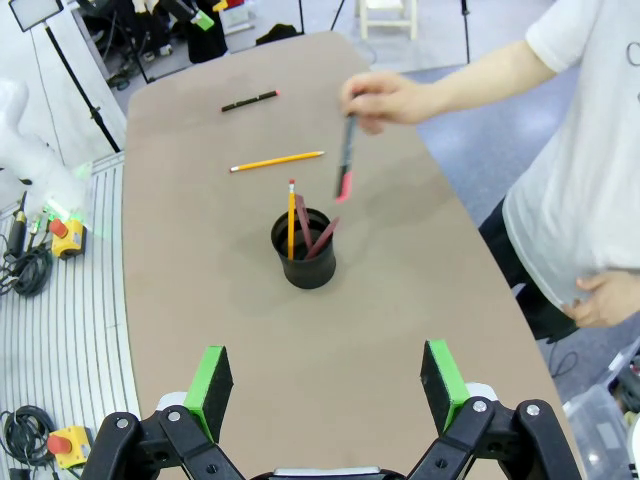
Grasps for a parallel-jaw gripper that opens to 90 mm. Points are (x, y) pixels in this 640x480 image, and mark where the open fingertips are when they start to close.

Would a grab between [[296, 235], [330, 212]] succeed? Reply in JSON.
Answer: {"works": true}

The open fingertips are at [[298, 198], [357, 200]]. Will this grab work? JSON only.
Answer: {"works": false, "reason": "finger_hits_object"}

